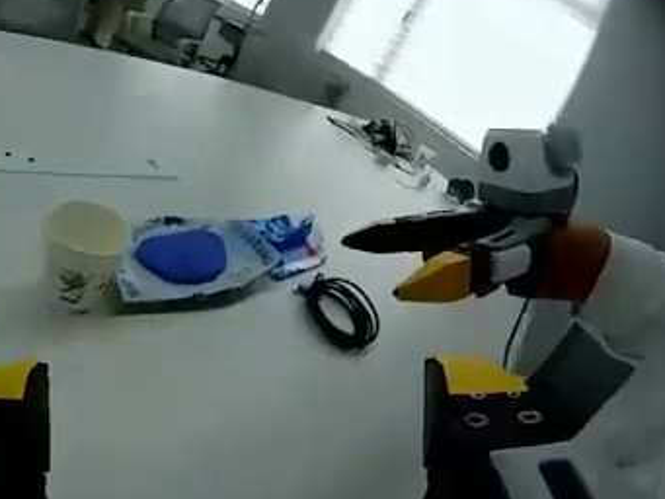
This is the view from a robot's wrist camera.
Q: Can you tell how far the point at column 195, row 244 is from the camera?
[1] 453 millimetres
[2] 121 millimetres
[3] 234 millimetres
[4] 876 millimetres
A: [1] 453 millimetres
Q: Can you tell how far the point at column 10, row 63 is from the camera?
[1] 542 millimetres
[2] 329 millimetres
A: [1] 542 millimetres
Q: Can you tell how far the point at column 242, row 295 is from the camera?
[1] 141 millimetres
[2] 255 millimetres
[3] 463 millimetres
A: [3] 463 millimetres
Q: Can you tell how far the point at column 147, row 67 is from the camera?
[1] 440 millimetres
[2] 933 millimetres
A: [2] 933 millimetres
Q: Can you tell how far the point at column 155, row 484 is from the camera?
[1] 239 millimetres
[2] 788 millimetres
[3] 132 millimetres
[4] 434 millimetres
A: [1] 239 millimetres
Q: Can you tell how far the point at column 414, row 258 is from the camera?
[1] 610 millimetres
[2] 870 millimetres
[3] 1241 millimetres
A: [2] 870 millimetres
